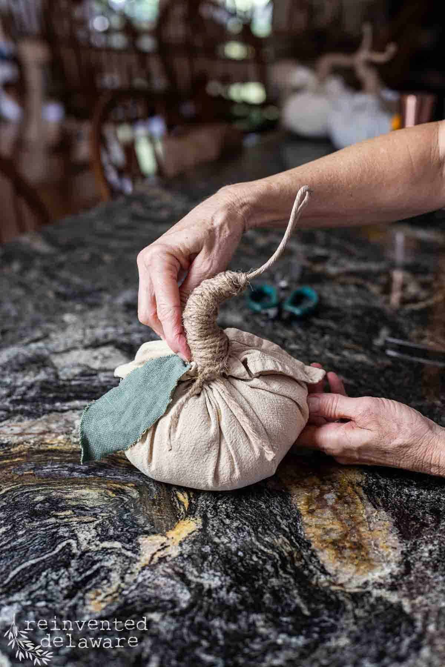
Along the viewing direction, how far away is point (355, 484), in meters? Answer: 0.688 m
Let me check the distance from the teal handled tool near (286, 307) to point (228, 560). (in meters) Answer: 0.356 m
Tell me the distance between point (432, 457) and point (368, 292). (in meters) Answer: 0.349 m
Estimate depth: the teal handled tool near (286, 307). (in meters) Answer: 0.917 m
